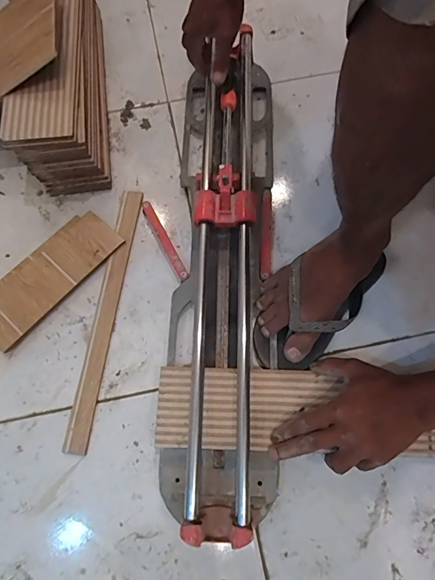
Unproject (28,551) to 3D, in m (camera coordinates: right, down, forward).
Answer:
(-0.231, 0.319, 0.490)

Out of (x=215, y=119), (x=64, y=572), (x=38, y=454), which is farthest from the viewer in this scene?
(x=215, y=119)

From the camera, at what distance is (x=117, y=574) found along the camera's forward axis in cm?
48.1

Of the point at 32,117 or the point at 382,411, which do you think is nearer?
the point at 382,411

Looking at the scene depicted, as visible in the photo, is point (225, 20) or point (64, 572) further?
point (225, 20)

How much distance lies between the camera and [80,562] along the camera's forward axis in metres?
0.484

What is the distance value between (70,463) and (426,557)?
45.2 centimetres

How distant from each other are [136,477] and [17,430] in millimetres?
175

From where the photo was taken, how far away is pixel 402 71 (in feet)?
0.731

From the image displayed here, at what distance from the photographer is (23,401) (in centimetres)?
55.1

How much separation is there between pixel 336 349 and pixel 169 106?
51.1 centimetres

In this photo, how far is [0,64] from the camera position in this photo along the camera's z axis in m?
0.586

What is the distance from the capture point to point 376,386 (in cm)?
44.6

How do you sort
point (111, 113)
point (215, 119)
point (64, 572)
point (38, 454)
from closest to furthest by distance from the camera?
point (64, 572) → point (38, 454) → point (215, 119) → point (111, 113)

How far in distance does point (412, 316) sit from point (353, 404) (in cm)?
20.8

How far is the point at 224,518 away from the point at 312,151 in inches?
22.12

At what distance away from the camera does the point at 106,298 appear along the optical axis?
1.955 ft

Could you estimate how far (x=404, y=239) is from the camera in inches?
24.18

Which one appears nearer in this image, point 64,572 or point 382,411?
point 382,411

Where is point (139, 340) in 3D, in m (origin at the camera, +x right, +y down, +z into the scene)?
(-0.112, 0.072, 0.576)

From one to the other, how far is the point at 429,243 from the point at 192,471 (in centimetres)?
47.9

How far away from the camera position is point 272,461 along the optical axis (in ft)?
1.595

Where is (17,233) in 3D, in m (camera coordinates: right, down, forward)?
(-0.318, -0.089, 0.638)
